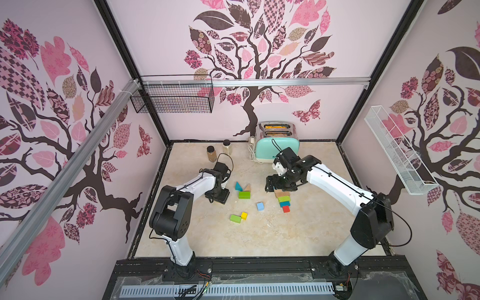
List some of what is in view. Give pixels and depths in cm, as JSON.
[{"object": "teal block", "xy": [282, 204], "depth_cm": 94.5}, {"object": "green block", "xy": [237, 219], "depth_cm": 88.6}, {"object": "black wire basket", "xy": [145, 99], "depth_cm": 98.5}, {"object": "black base rail", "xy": [385, 271], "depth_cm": 74.6}, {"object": "white wire shelf", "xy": [418, 180], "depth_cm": 66.0}, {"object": "white toaster power cable", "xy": [251, 144], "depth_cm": 110.1}]
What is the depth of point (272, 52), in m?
0.855
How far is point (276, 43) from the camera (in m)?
0.825
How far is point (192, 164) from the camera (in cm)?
112.9
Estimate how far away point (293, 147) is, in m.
1.031
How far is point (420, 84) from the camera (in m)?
0.700
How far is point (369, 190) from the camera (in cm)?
100.0
